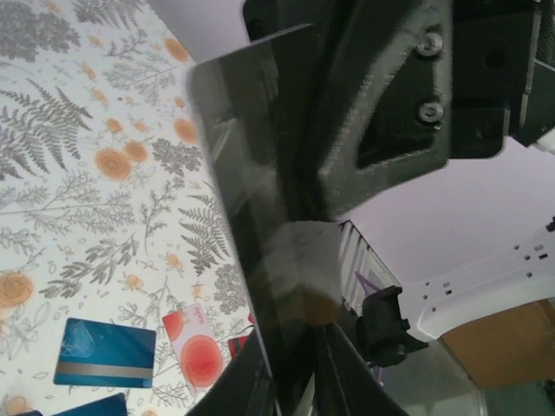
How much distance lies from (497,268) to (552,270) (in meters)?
0.053

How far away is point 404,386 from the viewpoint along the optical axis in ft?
2.182

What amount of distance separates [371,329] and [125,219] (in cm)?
33.4

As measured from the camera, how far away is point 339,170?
8.1 centimetres

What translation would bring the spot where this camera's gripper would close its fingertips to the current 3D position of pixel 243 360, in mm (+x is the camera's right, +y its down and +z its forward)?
(-12, -5, -24)

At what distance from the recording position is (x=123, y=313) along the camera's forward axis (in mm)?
367

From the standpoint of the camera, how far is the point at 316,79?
8.6 centimetres

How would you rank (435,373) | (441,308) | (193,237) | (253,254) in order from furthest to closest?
(435,373) > (193,237) > (441,308) > (253,254)

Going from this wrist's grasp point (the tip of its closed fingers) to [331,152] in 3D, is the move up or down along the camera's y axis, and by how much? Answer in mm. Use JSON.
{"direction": "up", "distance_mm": 46}

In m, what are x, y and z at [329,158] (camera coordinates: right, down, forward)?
(0.011, -0.010, 0.077)

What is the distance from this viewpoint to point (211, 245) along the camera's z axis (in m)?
0.489

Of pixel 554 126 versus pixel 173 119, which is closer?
pixel 554 126

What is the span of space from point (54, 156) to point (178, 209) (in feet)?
0.480

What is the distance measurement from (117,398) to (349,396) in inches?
13.32

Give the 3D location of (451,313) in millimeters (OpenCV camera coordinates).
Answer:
(199, 121, 421)

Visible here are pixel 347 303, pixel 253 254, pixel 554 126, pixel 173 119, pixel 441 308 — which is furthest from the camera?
pixel 347 303

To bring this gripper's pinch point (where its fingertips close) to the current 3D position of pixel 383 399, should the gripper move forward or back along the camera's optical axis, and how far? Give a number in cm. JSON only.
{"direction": "back", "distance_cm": 3.9}

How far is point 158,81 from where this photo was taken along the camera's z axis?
0.561 meters

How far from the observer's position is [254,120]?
0.067 m

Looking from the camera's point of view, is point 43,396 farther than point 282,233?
Yes

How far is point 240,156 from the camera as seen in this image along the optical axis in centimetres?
6.5

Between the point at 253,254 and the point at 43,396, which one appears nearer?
the point at 253,254

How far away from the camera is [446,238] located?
29.67 inches

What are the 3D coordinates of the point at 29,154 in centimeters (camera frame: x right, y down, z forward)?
(-24.0, -5.2, 37.0)

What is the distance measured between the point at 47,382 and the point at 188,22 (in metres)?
0.632

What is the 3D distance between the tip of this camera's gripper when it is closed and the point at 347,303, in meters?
0.583

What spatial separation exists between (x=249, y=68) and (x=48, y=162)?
0.389 meters
